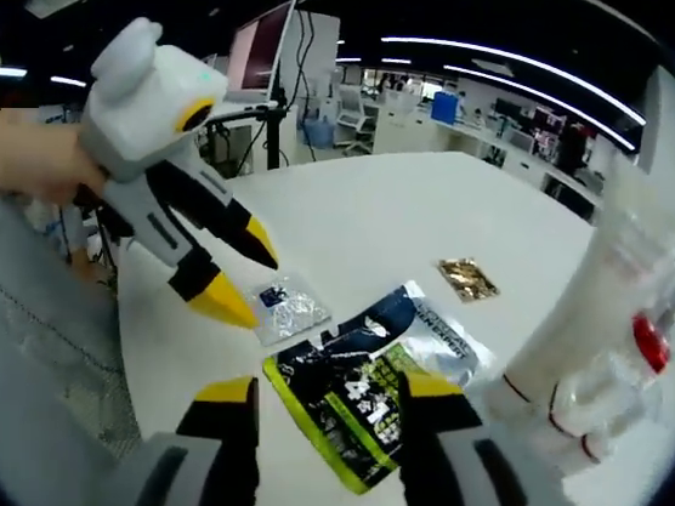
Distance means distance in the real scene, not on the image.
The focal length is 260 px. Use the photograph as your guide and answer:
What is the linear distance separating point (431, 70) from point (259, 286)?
19.513 ft

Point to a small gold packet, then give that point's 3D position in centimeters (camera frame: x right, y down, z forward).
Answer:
(468, 278), at (14.9, 2.8, 26.4)

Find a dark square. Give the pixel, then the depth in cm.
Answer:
(272, 296), 21.8 cm

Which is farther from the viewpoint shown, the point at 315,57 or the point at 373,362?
the point at 315,57

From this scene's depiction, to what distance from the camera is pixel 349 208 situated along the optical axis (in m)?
0.369

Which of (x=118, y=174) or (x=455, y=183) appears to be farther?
(x=455, y=183)

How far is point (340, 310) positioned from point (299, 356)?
5.8cm

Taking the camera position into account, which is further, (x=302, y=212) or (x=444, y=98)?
(x=444, y=98)

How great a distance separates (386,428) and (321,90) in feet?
13.435

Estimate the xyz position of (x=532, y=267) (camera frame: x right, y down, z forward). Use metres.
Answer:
(0.293, 0.018, 0.301)

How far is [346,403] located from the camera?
0.145 m

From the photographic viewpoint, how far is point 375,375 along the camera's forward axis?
0.532ft

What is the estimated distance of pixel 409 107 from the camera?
8.525 feet

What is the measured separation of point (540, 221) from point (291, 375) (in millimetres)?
623

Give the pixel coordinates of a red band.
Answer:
(648, 339)

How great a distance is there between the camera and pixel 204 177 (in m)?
0.165

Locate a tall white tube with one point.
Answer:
(591, 302)

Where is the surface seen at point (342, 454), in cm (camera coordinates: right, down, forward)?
(0.5, 12.0, 11.7)

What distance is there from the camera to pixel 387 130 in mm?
2577

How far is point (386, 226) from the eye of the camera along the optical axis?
0.337 metres

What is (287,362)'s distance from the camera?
167mm
